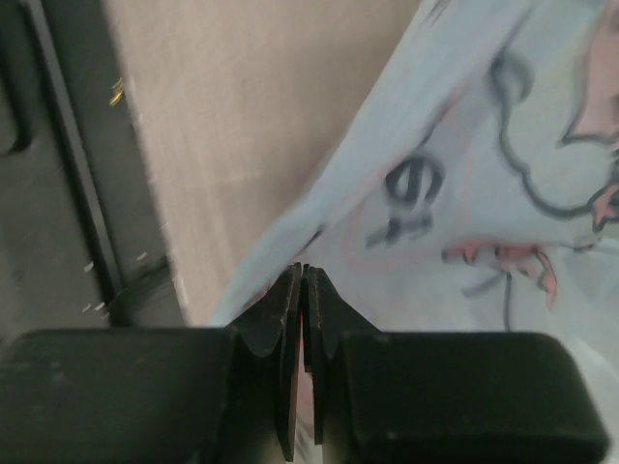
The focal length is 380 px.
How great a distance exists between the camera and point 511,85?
180mm

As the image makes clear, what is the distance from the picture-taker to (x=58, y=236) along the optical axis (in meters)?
0.193

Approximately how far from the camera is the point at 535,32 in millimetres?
171

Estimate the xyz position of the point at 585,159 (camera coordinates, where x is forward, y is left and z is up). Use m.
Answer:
(0.179, -0.131, 0.034)

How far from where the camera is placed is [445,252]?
0.194 m

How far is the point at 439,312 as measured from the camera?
19.4 cm

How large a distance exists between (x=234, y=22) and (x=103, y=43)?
6.6 cm

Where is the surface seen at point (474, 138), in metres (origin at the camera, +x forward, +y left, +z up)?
(0.185, -0.080, 0.046)

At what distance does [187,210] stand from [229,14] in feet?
0.312

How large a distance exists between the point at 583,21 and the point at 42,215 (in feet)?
0.886

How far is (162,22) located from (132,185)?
0.264 ft

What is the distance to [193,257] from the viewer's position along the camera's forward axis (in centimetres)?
19.8

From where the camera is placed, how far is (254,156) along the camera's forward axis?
0.616 feet

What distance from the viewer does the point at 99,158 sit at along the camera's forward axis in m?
0.196

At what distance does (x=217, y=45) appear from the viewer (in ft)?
0.580

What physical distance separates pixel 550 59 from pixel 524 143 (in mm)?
39

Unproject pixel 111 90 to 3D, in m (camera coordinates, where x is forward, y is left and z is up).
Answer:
(0.188, 0.100, 0.071)

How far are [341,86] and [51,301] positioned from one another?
0.613 feet
